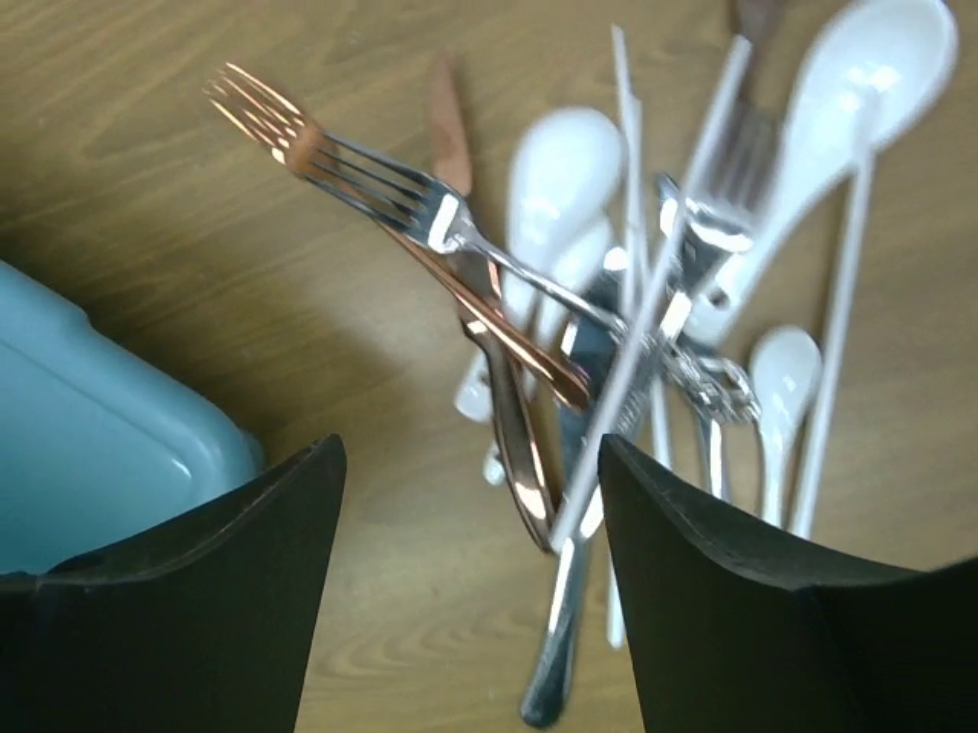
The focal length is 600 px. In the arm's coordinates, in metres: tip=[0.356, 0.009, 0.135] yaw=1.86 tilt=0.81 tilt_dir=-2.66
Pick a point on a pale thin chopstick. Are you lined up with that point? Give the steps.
Pale thin chopstick: at (838, 321)
Where the gripper would land if lowered straight down: (531, 392)
Offset right in the picture ≈ 0.124 m
Offset up in the picture ≈ 0.031 m
Picture right, in the arm's axes = (cos(yaw), sin(yaw)) = (cos(1.86), sin(1.86)) = (-0.285, 0.958)
Picture up, in the arm's axes = (-sin(yaw), cos(yaw)) = (-0.958, -0.285)
Move = offset right * picture right + offset up * picture up = 0.124 * (-0.285, 0.958) + 0.031 * (-0.958, -0.285) = (-0.065, 0.110) m
Goal = tip + move = (0.356, 0.009) + (-0.065, 0.110) = (0.291, 0.119) m
Distance to move = sqrt((-0.065)^2 + 0.110^2) = 0.128 m
Lined up (within 0.02 m)? 0.128 >= 0.02, so no
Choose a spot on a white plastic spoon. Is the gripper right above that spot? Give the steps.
White plastic spoon: at (566, 168)
Where the gripper would land if lowered straight down: (531, 392)
Offset right in the picture ≈ 0.017 m
Offset up in the picture ≈ 0.091 m
Picture right, in the arm's axes = (cos(yaw), sin(yaw)) = (cos(1.86), sin(1.86)) = (-0.285, 0.958)
Picture up, in the arm's axes = (-sin(yaw), cos(yaw)) = (-0.958, -0.285)
Move = offset right * picture right + offset up * picture up = 0.017 * (-0.285, 0.958) + 0.091 * (-0.958, -0.285) = (-0.092, -0.010) m
Goal = tip + move = (0.356, 0.009) + (-0.092, -0.010) = (0.264, -0.001) m
Distance to move = sqrt((-0.092)^2 + (-0.010)^2) = 0.093 m
Lined up (within 0.02 m)? 0.093 >= 0.02, so no
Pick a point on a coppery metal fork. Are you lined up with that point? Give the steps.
Coppery metal fork: at (268, 122)
Where the gripper would land if lowered straight down: (531, 392)
Offset right in the picture ≈ -0.120 m
Offset up in the picture ≈ 0.123 m
Picture right, in the arm's axes = (cos(yaw), sin(yaw)) = (cos(1.86), sin(1.86)) = (-0.285, 0.958)
Picture up, in the arm's axes = (-sin(yaw), cos(yaw)) = (-0.958, -0.285)
Move = offset right * picture right + offset up * picture up = -0.120 * (-0.285, 0.958) + 0.123 * (-0.958, -0.285) = (-0.084, -0.150) m
Goal = tip + move = (0.356, 0.009) + (-0.084, -0.150) = (0.272, -0.141) m
Distance to move = sqrt((-0.084)^2 + (-0.150)^2) = 0.172 m
Lined up (within 0.02 m)? 0.172 >= 0.02, so no
